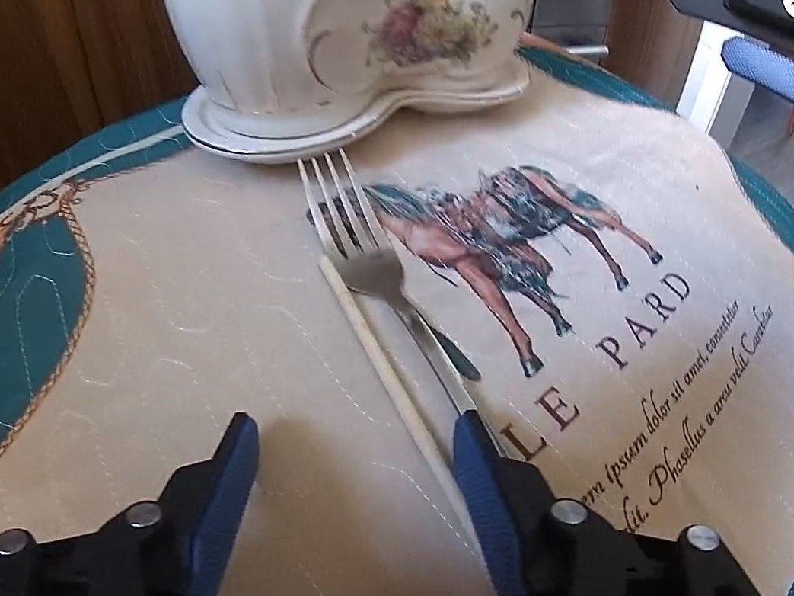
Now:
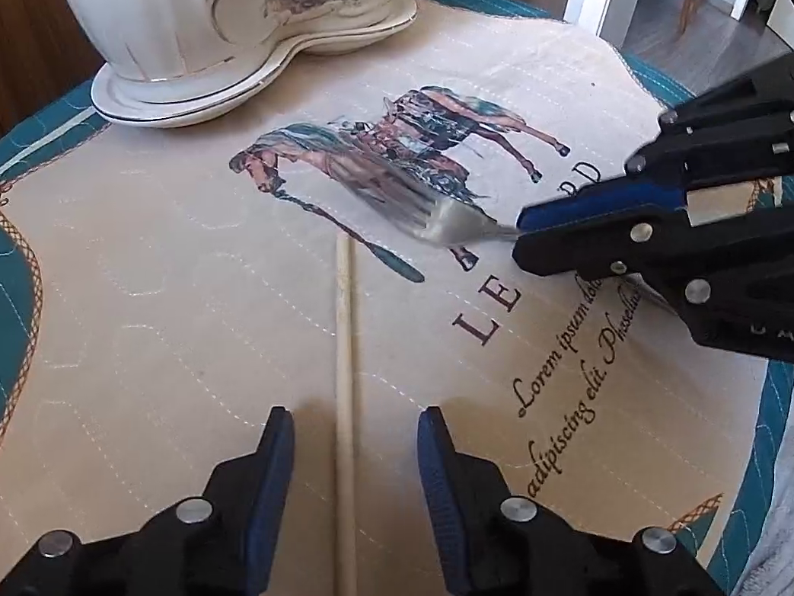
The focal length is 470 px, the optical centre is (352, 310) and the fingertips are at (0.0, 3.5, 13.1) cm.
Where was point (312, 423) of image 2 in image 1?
[325, 500]
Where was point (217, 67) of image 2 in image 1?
[310, 109]
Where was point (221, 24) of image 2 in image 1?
[318, 66]
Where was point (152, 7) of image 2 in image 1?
[249, 35]
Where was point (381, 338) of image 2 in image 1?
[422, 431]
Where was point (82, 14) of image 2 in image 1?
[180, 30]
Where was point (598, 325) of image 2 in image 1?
[653, 461]
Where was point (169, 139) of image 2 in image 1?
[251, 175]
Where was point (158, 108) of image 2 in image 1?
[244, 141]
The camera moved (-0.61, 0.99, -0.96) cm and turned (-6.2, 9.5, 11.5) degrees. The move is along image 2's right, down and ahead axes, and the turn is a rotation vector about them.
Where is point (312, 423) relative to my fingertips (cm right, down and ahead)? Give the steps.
Match in image 1: (325, 500)
Lens distortion: too large to triangulate
Depth ≈ 12.9 cm
Right of the camera = (x − centre x) × depth ÷ focal length = (312 − 352) × 12.9 ÷ 470 = -1.1 cm
Down from the camera = (y − centre y) × depth ÷ focal length = (423 − 310) × 12.9 ÷ 470 = 3.1 cm
From the fingertips = (right, down, depth) − fingertips = (-1.1, 3.1, 12.9) − (0.0, 3.5, 13.1) = (-1.1, -0.4, -0.2) cm
If I closed now, would that point be between the fingertips? yes
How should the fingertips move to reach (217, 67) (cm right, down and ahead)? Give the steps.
Match in image 1: (310, 109)
Lens distortion: too large to triangulate
Depth ≈ 17.2 cm
Right of the camera ≈ -5.6 cm
Down from the camera ≈ -10.2 cm
From the fingertips = (right, down, depth) − fingertips = (-5.6, -10.2, 17.2) − (0.0, 3.5, 13.1) = (-5.6, -13.7, 4.1) cm
If I closed now, would that point be between the fingertips? no
